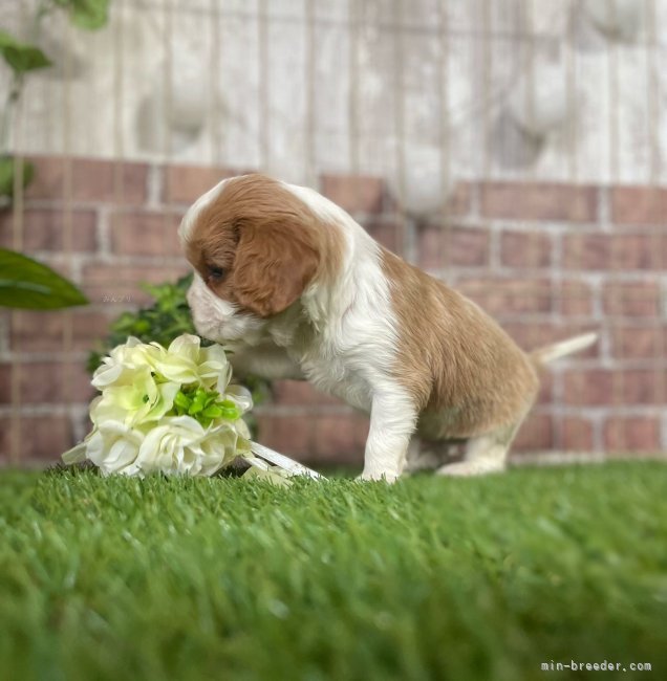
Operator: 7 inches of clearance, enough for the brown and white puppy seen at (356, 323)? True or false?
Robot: true
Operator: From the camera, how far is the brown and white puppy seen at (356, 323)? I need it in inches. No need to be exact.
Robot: 33 inches
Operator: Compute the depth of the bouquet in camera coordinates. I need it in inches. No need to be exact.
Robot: 32 inches
